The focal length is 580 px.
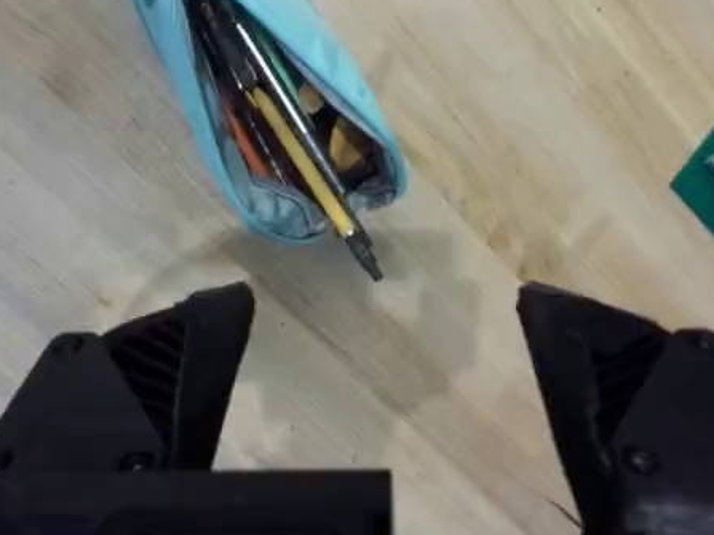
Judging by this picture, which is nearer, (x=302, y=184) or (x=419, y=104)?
(x=302, y=184)

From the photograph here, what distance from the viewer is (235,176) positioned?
332 millimetres

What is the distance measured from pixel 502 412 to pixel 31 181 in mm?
362

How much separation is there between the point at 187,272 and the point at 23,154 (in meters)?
0.122

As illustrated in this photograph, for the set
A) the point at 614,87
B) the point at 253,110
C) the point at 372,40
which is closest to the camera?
the point at 253,110

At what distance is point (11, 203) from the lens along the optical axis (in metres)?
0.370

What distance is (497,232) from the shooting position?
17.04 inches

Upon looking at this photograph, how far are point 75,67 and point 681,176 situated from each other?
449 millimetres

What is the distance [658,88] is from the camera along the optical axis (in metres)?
0.451

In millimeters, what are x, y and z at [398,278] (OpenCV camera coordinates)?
(30, 8, 421)

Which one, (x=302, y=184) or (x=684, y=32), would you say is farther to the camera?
(x=684, y=32)

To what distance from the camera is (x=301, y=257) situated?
40.7 cm

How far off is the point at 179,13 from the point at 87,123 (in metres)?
0.118

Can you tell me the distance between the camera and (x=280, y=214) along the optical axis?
34.0 cm

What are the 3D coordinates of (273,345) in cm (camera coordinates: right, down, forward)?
(-5.7, 5.4, 40.8)

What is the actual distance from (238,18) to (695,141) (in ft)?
1.202

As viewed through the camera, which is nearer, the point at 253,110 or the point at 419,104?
the point at 253,110

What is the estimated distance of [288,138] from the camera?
1.190 feet

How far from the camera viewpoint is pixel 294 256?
40.6cm

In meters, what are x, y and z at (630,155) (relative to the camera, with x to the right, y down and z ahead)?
(0.215, -0.088, 0.450)

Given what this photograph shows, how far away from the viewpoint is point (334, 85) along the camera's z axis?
0.314 metres

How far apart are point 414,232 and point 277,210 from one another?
0.392ft

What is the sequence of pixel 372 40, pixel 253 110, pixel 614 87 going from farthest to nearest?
pixel 614 87 → pixel 372 40 → pixel 253 110
